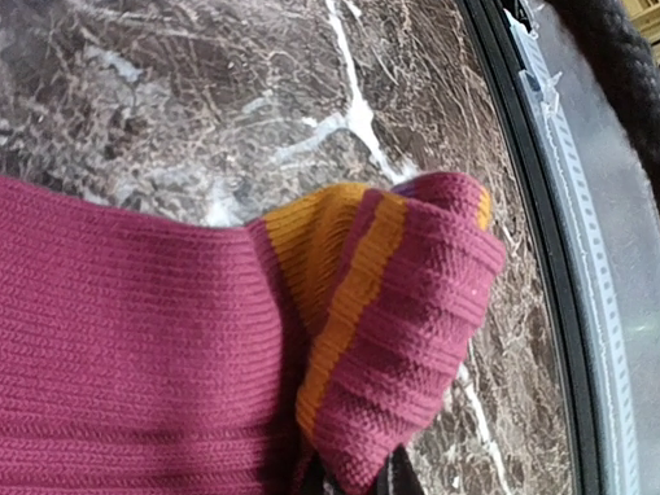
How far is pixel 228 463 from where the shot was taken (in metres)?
0.081

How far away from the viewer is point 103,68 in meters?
0.093

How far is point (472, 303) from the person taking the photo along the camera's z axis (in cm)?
8.3

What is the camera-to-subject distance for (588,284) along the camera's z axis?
0.803 ft

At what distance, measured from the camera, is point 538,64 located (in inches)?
12.08

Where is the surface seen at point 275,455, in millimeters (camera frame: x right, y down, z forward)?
(-12, 45, 89)

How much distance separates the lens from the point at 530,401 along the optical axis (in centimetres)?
17.6

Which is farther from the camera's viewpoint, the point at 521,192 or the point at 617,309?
the point at 617,309

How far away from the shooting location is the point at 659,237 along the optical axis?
509 mm

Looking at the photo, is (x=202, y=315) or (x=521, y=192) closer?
(x=202, y=315)

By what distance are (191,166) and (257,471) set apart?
7.1cm

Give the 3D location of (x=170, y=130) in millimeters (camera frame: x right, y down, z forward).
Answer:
(-39, -28, 102)

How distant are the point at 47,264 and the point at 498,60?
10.81 inches

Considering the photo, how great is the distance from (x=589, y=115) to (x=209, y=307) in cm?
43.6

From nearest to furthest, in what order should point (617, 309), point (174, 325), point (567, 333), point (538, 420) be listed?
point (174, 325), point (538, 420), point (567, 333), point (617, 309)

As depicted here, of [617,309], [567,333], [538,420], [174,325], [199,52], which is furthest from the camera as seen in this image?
[617,309]

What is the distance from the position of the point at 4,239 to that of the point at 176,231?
0.112 ft

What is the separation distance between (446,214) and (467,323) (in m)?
0.021

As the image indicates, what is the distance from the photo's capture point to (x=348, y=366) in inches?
3.32

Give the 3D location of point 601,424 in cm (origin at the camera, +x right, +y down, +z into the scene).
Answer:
(16.5, 11.1, 22.5)

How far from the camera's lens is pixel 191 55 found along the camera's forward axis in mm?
110

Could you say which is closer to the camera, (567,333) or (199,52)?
(199,52)

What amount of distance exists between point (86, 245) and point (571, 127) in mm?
353
